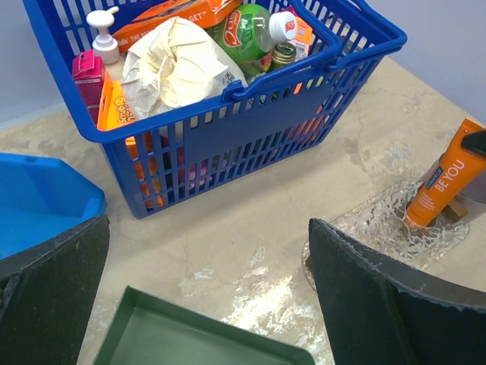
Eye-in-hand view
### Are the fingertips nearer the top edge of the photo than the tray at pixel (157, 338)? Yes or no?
yes

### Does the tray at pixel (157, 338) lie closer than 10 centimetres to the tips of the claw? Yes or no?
no

